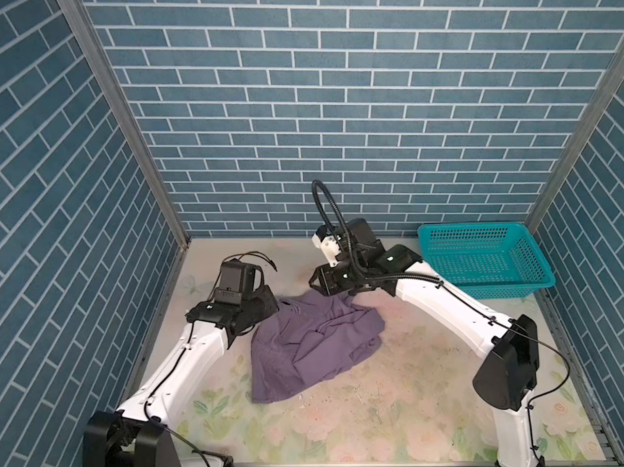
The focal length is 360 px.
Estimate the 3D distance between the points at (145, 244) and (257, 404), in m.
0.573
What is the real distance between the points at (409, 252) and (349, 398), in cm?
44.8
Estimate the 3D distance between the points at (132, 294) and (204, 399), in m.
0.359
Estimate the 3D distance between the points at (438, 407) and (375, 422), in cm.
16.2
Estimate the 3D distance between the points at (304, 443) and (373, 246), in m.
0.492
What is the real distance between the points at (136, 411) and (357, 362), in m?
0.576
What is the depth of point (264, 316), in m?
0.767
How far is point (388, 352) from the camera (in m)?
0.962
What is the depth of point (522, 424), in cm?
57.9
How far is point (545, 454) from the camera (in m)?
0.809
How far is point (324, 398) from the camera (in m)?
0.884
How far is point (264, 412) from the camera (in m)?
0.865
